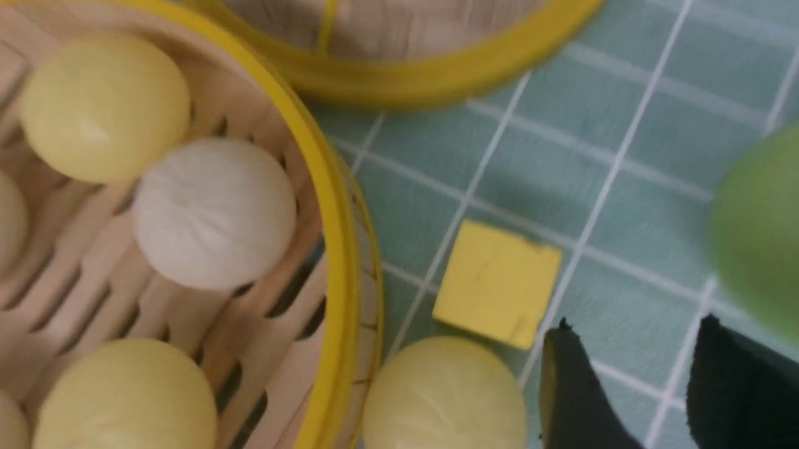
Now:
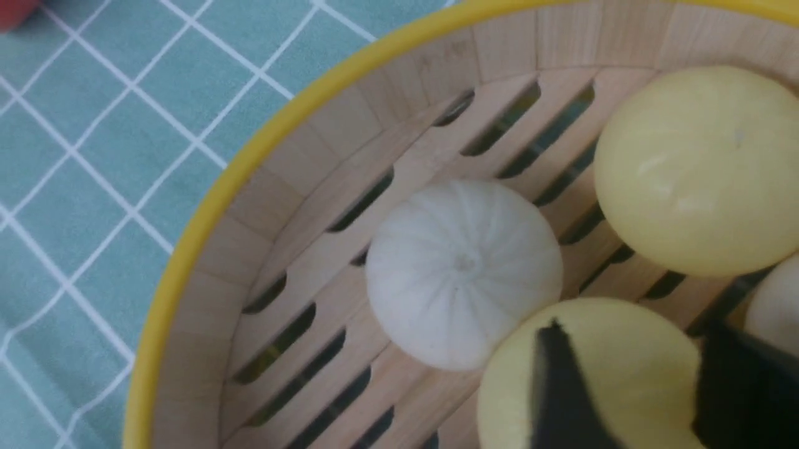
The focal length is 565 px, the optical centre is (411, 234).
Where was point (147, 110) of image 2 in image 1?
out of view
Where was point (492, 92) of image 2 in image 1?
out of view
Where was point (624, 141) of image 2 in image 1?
[29, 108]
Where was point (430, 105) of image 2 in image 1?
out of view
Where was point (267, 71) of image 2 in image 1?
out of view
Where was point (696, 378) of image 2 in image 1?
on the gripper
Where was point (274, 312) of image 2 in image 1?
out of view
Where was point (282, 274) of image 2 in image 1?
out of view
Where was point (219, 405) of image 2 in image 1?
out of view
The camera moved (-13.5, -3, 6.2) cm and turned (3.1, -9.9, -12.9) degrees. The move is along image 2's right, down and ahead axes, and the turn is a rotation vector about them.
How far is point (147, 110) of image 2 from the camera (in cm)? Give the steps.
Match in image 1: out of view, so can't triangulate
Estimated depth ≈ 24.7 cm
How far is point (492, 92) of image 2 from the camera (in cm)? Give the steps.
Match in image 1: out of view, so can't triangulate
Estimated depth ≈ 18.3 cm
